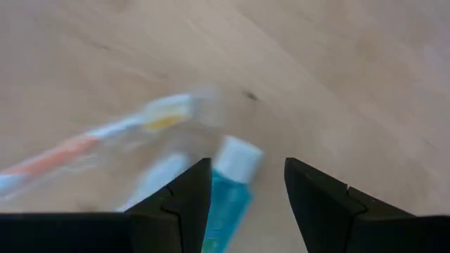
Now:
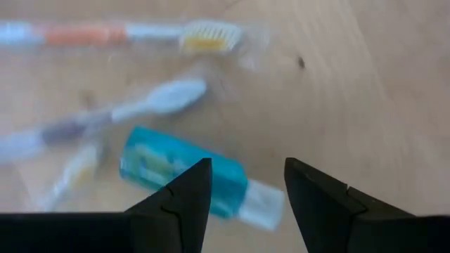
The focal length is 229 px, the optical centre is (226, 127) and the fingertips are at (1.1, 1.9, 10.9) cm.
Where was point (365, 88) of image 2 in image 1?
[313, 96]
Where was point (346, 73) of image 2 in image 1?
[293, 90]
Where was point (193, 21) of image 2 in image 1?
[147, 105]
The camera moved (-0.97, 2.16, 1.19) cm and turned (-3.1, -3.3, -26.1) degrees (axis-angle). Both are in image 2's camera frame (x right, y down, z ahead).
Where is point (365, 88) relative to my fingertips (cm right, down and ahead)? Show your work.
Match in image 1: (313, 96)
Lens distortion: small
Corrected for the turn = (313, 96) rotated by (3.1, 3.3, 26.1) degrees = (336, 129)
Disparity in y = 129 − 88 = 41 px
Pixels from centre = 129 − 127 = 2 px
Depth = (focal length × move down − pixels from centre × move ahead) / disparity = (229 × 2.16 − 2 × 1.19) / 41 = (494.64 − 2.38) / 41 = 492.26 / 41 = 12.0 cm
Right of the camera = (x − centre x) × depth / focal length = (365 − 226) × 12.0 / 229 = 7.3 cm
Down from the camera = (y − centre y) × depth / focal length = (88 − 127) × 12.0 / 229 = -2.0 cm
Offset = (right, down, depth) − fingertips = (7.3, -2.0, 12.0) − (1.1, 1.9, 10.9) = (6.2, -3.9, 1.1) cm
Is that point where the fingertips would close? no
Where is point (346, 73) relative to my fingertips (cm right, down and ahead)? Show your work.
Match in image 1: (293, 90)
Lens distortion: small
Corrected for the turn = (293, 90) rotated by (3.1, 3.3, 26.1) degrees = (320, 114)
Disparity in y = 114 − 73 = 41 px
Pixels from centre = 114 − 127 = -13 px
Depth = (focal length × move down − pixels from centre × move ahead) / disparity = (229 × 2.16 − (-13) × 1.19) / 41 = (494.64 − (-15.47)) / 41 = 510.11 / 41 = 12.4 cm
Right of the camera = (x − centre x) × depth / focal length = (346 − 226) × 12.4 / 229 = 6.5 cm
Down from the camera = (y − centre y) × depth / focal length = (73 − 127) × 12.4 / 229 = -2.9 cm
Offset = (right, down, depth) − fingertips = (6.5, -2.9, 12.4) − (1.1, 1.9, 10.9) = (5.4, -4.8, 1.5) cm
Is that point where the fingertips would close? no
